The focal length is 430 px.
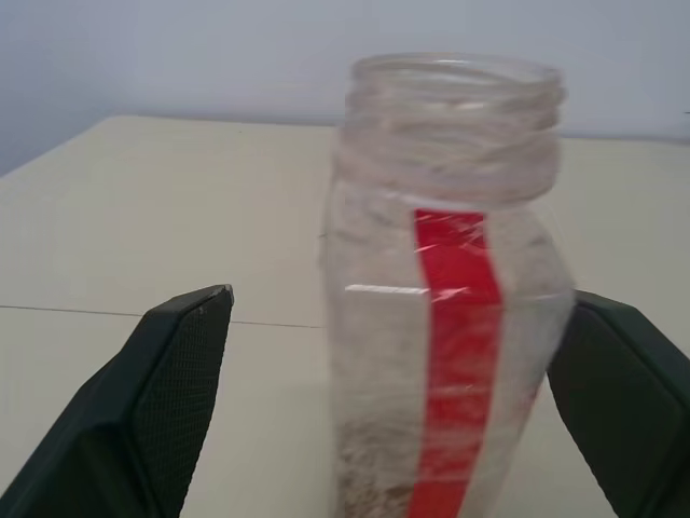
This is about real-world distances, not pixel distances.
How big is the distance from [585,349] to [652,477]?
0.022m

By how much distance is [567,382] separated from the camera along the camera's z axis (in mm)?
83

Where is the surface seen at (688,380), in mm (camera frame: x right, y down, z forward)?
(51, 17, 62)

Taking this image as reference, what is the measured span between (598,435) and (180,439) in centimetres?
7.3

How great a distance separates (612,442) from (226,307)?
80mm

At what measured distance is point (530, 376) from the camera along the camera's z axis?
8.7 centimetres

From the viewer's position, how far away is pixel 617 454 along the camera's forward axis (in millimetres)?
71

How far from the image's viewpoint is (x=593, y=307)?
0.078 metres

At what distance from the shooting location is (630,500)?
0.067m

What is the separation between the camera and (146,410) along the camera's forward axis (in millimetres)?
60

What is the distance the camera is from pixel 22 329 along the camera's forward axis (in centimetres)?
24.7

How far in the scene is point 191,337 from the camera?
0.076 m

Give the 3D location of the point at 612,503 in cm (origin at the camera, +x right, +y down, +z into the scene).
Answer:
(4.6, 4.1, 7.1)

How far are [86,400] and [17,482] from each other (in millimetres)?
12

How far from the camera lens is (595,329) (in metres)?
0.076

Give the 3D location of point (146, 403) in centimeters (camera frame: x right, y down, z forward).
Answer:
(-2.8, 2.0, 6.0)
